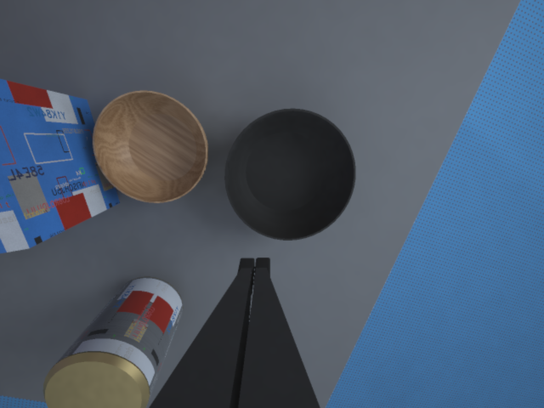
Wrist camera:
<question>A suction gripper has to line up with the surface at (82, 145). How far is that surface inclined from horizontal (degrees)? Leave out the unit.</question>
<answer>90</answer>
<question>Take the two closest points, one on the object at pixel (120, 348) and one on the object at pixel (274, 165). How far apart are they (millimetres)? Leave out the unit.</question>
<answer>119</answer>
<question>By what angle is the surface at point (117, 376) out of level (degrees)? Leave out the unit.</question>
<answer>0</answer>
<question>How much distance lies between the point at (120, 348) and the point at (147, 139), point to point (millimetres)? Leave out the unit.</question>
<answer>176</answer>
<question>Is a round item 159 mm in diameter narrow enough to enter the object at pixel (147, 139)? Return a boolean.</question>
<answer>False</answer>
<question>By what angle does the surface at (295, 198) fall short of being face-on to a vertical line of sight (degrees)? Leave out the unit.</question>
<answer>0</answer>
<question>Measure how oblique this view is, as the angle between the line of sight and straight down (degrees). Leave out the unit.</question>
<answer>15</answer>
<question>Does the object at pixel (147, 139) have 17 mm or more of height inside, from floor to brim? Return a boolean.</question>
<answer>True</answer>
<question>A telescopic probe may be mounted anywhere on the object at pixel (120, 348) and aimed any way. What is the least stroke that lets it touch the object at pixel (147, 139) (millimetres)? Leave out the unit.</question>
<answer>94</answer>
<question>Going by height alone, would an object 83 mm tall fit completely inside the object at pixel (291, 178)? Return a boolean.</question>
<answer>False</answer>
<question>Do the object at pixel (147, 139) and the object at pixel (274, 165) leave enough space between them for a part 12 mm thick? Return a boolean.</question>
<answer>True</answer>
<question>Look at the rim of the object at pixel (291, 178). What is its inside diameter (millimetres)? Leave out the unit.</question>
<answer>112</answer>
